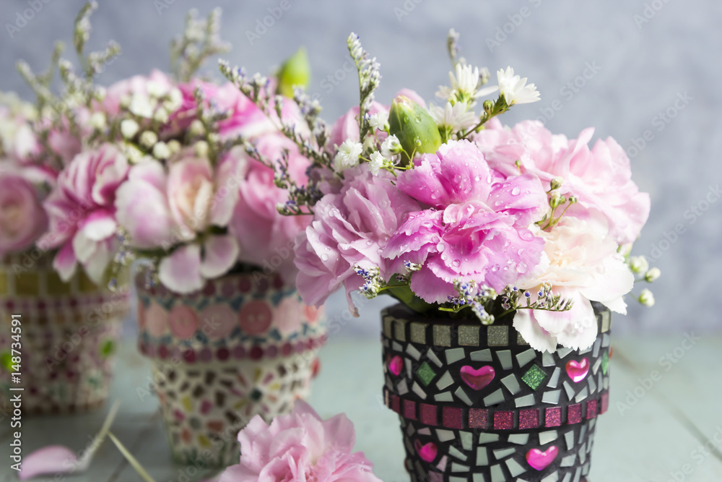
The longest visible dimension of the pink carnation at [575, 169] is 2.5 inches.
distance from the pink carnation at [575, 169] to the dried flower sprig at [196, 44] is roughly 8.9 inches
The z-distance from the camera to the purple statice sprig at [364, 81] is 13.2 inches.
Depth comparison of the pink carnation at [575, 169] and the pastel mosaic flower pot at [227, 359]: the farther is the pastel mosaic flower pot.
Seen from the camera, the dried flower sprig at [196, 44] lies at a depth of 18.8 inches.
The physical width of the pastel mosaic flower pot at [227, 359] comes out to 3.3 inches.
